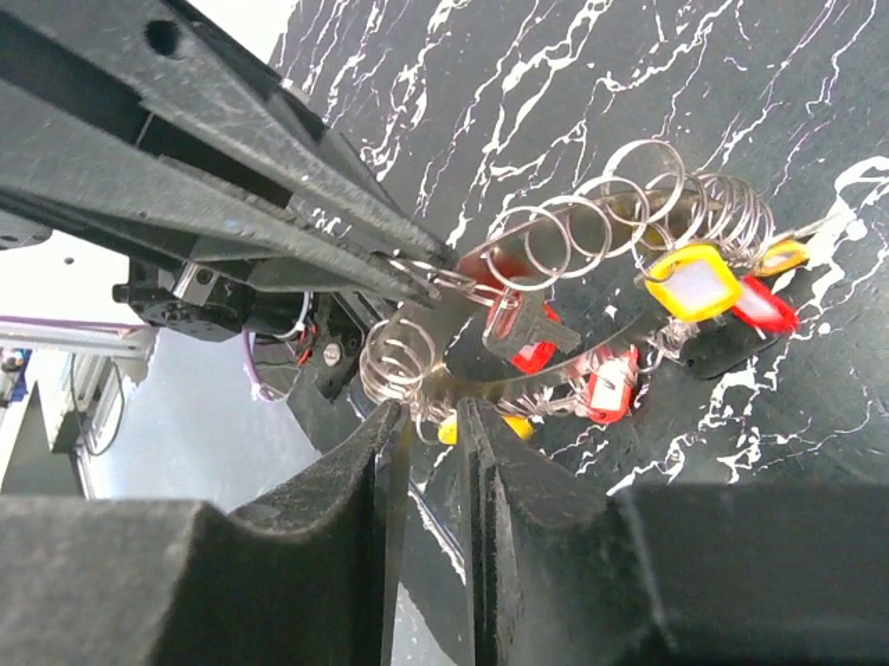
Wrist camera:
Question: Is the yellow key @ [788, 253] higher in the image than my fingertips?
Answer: yes

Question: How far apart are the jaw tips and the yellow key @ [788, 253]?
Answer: 6.9in

